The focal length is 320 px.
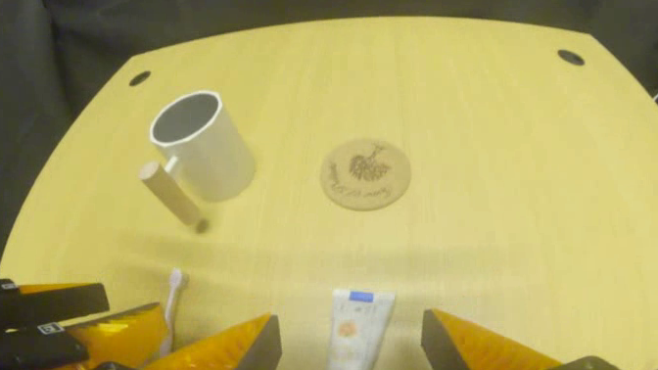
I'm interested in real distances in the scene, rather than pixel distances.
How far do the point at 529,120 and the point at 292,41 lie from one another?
0.469 m

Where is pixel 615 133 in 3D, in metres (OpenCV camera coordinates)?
(0.412, -0.084, 0.308)

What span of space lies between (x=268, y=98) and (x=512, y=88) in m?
0.369

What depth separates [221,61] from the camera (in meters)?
0.571

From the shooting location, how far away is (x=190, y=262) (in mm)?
293

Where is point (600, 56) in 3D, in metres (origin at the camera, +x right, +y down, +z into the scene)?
(0.579, -0.316, 0.429)

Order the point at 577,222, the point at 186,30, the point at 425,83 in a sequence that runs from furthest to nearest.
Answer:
the point at 186,30 > the point at 425,83 > the point at 577,222

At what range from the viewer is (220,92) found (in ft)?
1.608

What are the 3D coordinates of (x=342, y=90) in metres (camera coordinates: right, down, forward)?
(0.018, -0.155, 0.439)

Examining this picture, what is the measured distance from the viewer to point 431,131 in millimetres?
360

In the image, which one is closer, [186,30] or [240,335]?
[240,335]

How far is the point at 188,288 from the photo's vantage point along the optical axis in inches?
10.83

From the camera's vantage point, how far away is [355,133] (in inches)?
14.81

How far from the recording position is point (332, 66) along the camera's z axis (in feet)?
1.601

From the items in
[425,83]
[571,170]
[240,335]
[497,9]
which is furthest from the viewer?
[497,9]

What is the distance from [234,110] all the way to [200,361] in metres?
0.418

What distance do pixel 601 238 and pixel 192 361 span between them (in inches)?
14.24

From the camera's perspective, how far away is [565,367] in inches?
2.47

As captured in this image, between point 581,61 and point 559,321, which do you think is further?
point 581,61

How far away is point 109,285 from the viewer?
28.5cm

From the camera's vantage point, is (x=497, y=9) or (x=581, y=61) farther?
(x=497, y=9)

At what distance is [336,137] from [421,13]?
1.393ft

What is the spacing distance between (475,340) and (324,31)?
25.51 inches
